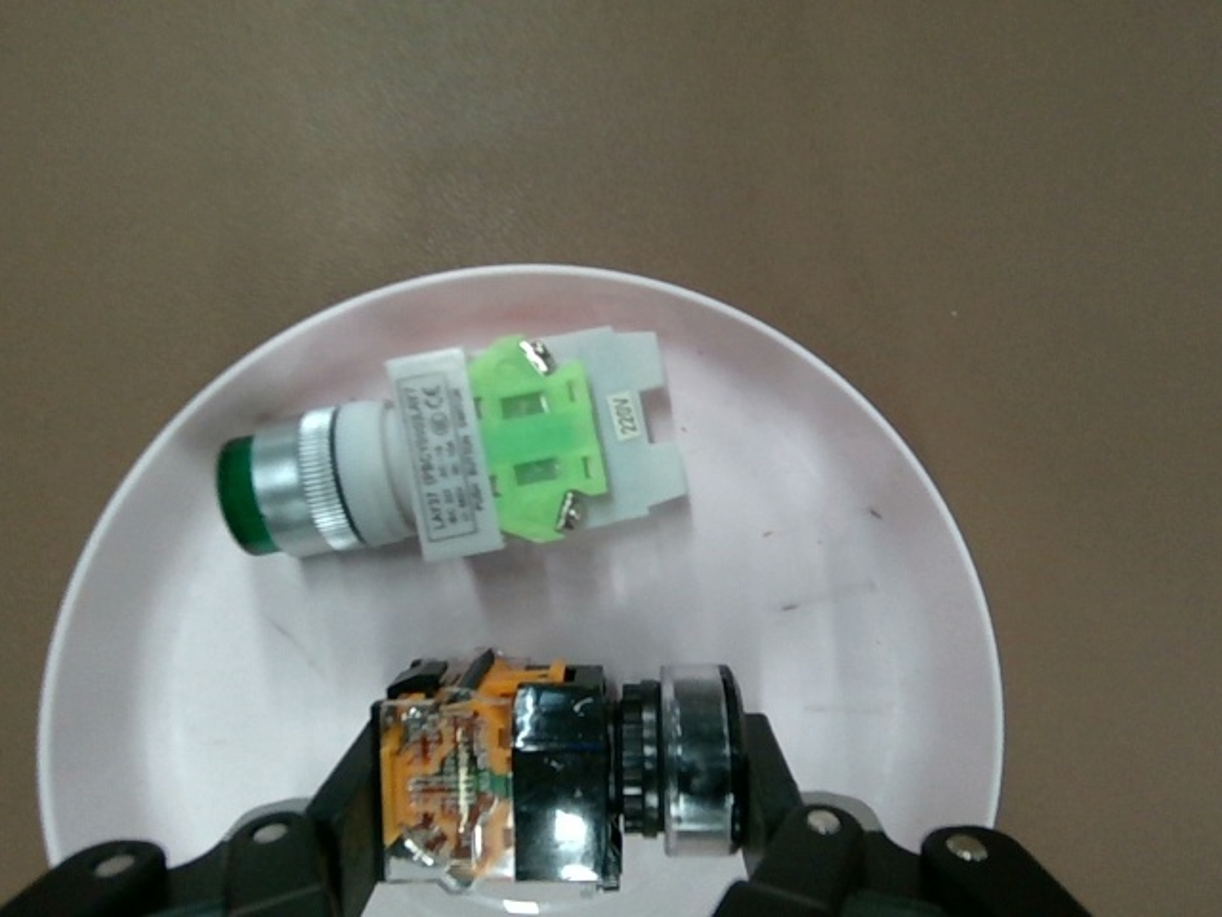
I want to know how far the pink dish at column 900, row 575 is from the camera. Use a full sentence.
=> From the viewpoint of this photo, the pink dish at column 900, row 575 is 0.158 m away.
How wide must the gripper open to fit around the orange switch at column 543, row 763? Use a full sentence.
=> The real width of the orange switch at column 543, row 763 is roughly 0.039 m.
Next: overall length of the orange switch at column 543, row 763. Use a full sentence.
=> The estimated length of the orange switch at column 543, row 763 is 0.066 m.
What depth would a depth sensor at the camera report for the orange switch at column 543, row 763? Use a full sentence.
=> The orange switch at column 543, row 763 is at a depth of 0.131 m.
